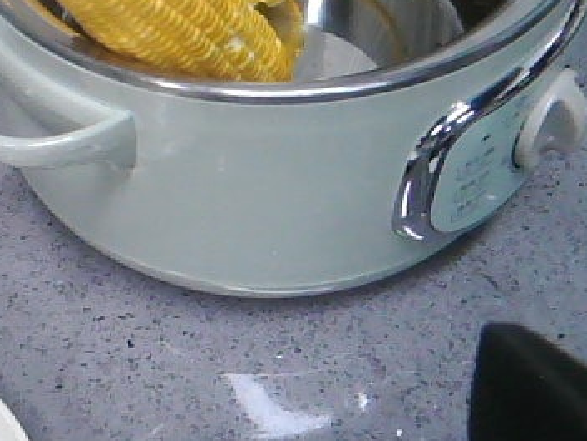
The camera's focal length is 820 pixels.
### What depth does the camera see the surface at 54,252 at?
36.3cm

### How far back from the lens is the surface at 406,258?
32.2cm

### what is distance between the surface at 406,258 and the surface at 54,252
15.6cm

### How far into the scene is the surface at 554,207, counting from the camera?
39.3cm

